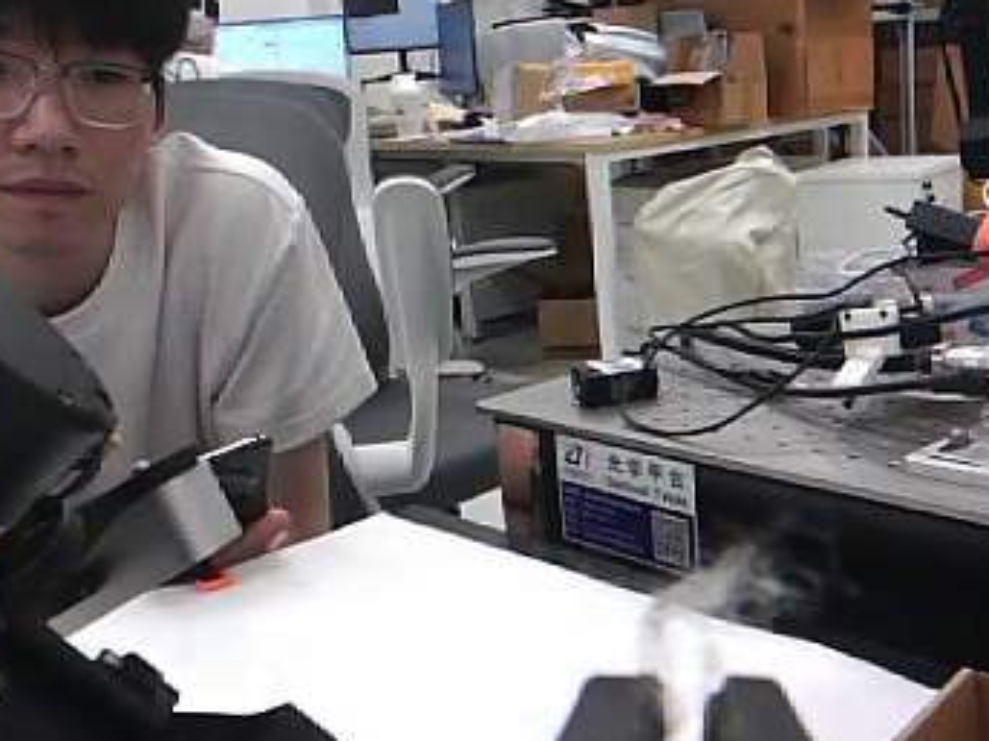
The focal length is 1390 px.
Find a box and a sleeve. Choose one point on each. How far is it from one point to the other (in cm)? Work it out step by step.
Box: at (719, 99), depth ≈ 308.7 cm
Sleeve: at (295, 376), depth ≈ 105.2 cm
Offset across the image ≈ 76.5 cm
Depth offset = 308.7 − 105.2 = 203.5 cm
Total distance = √(offset across the image² + depth offset²) = √(76.5² + 203.5²) = 217.4 cm
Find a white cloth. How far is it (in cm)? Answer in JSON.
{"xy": [217, 333], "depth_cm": 101.9}
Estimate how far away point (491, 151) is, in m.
3.094
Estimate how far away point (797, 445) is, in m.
0.748
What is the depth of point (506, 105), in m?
3.287
